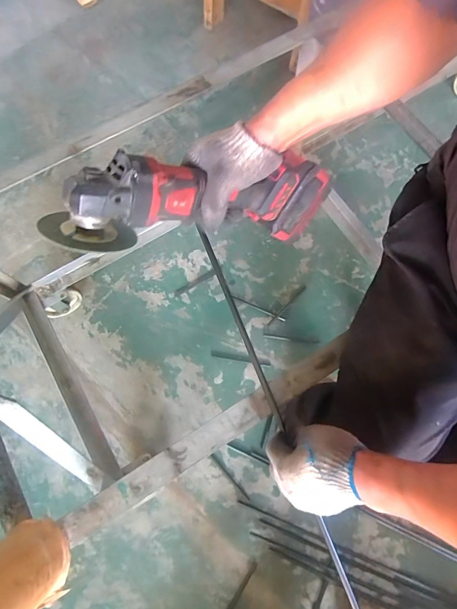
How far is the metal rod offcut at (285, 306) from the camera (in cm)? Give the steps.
Edges: (305, 285), (268, 325)
Actual size ≈ 17.7 cm
Size in pixels = √((305 - 268)² + (325 - 285)²) = 54 px
Focal length ≈ 340 px
Distance = focal length · actual size / size in pixels = 340 · 17.7 / 54 = 111.4 cm
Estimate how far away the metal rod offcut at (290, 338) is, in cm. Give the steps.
Edges: (263, 335), (317, 342)
Actual size ≈ 17.3 cm
Size in pixels = √((317 - 263)² + (342 - 335)²) = 54 px
Distance = focal length · actual size / size in pixels = 340 · 17.3 / 54 = 108.9 cm
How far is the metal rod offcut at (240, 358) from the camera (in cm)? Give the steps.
Edges: (210, 352), (270, 363)
Actual size ≈ 19.0 cm
Size in pixels = √((270 - 210)² + (363 - 352)²) = 61 px
Distance = focal length · actual size / size in pixels = 340 · 19.0 / 61 = 105.9 cm
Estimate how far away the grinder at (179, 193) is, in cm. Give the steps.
Edges: (63, 189), (327, 195)
Actual size ≈ 33.4 cm
Size in pixels = √((327 - 63)² + (195 - 189)²) = 264 px
Distance = focal length · actual size / size in pixels = 340 · 33.4 / 264 = 43.0 cm
